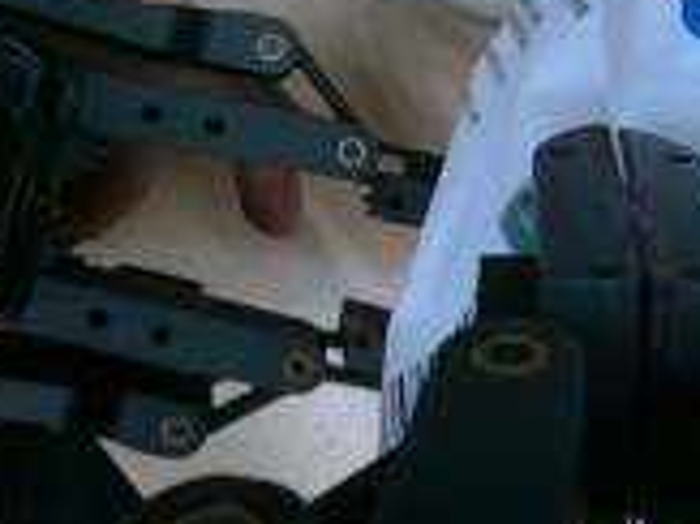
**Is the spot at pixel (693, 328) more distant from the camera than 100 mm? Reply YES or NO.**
NO.

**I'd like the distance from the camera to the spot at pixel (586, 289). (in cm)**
7.7 cm.

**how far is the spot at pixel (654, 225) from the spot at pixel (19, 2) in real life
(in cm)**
12.9 cm.

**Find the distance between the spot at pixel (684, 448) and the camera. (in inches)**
3.1 in.

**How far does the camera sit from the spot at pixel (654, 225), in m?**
0.085 m.

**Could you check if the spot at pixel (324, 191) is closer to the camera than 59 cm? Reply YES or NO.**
YES.

